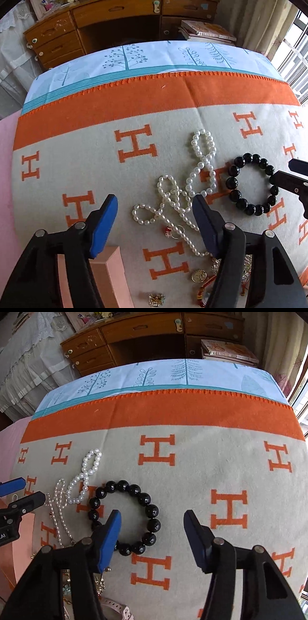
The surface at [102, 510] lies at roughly 16.8cm from the camera.
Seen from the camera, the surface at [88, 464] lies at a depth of 19.6cm.
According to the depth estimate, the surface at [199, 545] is 7.1cm from the camera.
